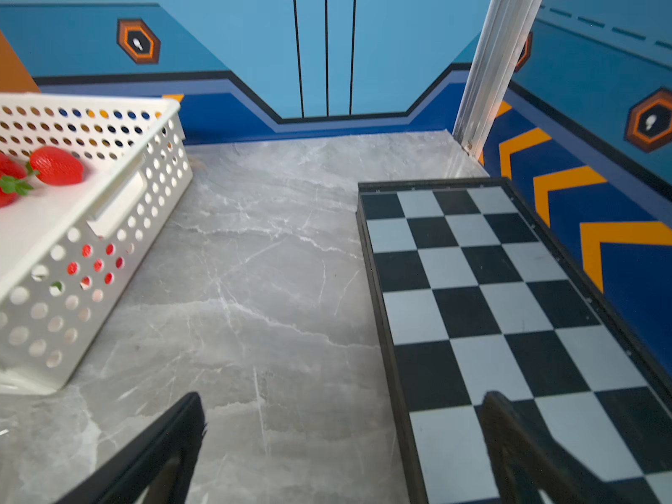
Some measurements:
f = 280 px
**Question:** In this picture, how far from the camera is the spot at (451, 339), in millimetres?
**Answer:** Estimated at 176 mm.

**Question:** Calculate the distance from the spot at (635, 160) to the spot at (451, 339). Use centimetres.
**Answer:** About 24.8 cm, straight-line.

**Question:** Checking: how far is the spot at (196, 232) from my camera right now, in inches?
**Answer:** Its depth is about 11.3 in.

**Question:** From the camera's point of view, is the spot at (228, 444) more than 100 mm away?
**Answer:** Yep.

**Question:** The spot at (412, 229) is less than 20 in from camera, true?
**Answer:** Yep.

